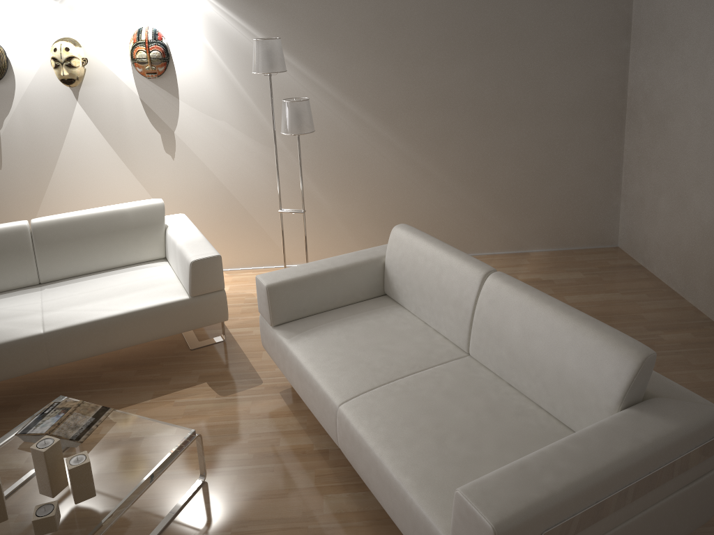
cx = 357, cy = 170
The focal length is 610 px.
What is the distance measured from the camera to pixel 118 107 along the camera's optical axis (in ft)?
13.7

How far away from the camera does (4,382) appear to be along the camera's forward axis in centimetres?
318

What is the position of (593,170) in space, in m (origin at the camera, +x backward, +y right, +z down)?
(-4.44, 1.72, 0.00)

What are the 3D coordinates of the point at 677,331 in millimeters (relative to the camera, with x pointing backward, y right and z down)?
(-3369, 1768, 891)

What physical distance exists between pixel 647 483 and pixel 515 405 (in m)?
0.54

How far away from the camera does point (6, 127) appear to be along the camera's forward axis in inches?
164

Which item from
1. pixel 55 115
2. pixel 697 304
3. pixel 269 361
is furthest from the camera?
pixel 55 115

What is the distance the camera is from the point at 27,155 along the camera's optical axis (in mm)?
4210

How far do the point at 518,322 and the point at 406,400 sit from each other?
502 mm

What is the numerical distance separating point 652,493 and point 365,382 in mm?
1024

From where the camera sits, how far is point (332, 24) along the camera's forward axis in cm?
410

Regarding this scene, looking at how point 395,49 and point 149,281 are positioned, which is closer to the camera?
point 149,281

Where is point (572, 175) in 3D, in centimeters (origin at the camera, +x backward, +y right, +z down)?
(-444, 157, 4)

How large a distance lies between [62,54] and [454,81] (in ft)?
8.51

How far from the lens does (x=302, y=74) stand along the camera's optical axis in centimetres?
417

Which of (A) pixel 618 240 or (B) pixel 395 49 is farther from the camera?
(A) pixel 618 240

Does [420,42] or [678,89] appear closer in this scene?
[678,89]

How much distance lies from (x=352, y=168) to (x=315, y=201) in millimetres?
362

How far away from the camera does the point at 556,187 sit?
14.6 ft

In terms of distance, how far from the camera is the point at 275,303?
284cm

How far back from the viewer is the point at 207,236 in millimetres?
4414

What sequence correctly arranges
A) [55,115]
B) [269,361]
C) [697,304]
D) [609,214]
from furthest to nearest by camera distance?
[609,214]
[55,115]
[697,304]
[269,361]

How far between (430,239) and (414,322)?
386 millimetres
